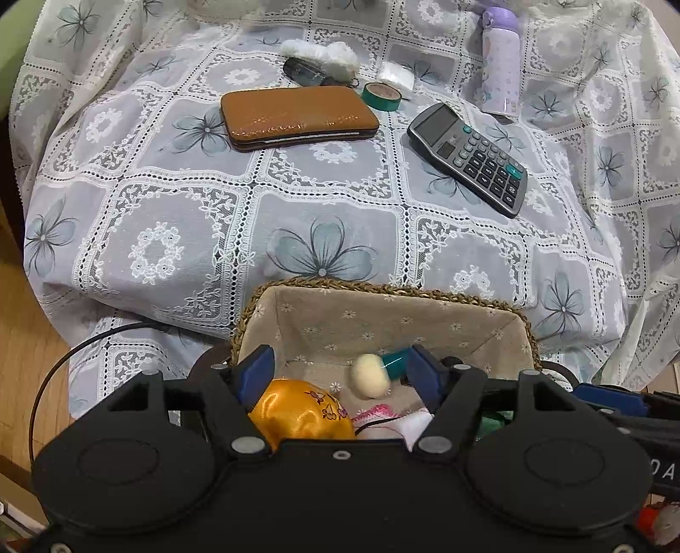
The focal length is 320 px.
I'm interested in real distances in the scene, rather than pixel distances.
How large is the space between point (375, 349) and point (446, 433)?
193mm

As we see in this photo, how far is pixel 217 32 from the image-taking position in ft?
1.184

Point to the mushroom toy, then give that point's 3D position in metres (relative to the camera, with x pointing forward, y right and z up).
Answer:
[374,373], at (0.244, 0.026, -0.077)

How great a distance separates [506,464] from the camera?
0.047 meters

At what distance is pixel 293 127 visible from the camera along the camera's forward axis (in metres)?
0.250

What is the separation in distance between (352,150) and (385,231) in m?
0.100

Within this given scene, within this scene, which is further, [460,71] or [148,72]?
[460,71]

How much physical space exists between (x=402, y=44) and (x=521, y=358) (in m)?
0.445

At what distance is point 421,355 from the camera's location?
0.124 metres

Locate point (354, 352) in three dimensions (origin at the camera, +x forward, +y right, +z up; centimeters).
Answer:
(25.2, 1.0, -6.1)

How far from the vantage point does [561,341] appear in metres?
0.257

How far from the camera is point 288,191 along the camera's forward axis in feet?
0.753

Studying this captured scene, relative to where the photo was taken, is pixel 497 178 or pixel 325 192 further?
pixel 497 178

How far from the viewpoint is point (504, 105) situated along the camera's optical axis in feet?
1.242

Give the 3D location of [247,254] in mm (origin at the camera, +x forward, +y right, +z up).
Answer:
(197, -60, 15)

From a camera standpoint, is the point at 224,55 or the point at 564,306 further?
the point at 224,55

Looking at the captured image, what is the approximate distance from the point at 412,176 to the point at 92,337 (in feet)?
1.055

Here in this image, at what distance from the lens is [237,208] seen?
211 mm

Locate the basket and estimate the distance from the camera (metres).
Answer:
(382, 291), 0.215 metres
